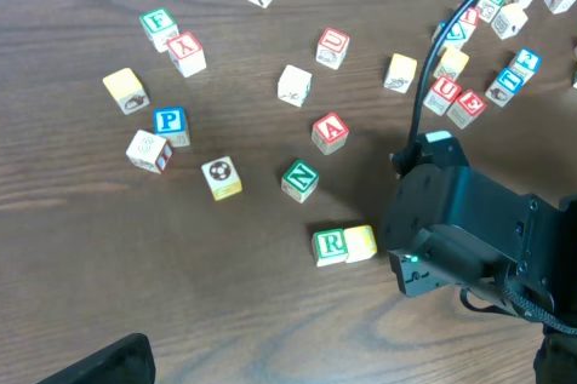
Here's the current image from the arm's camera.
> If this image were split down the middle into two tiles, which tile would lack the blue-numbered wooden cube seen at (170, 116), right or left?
Right
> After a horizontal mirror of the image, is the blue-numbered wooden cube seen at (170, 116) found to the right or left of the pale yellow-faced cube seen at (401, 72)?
Right
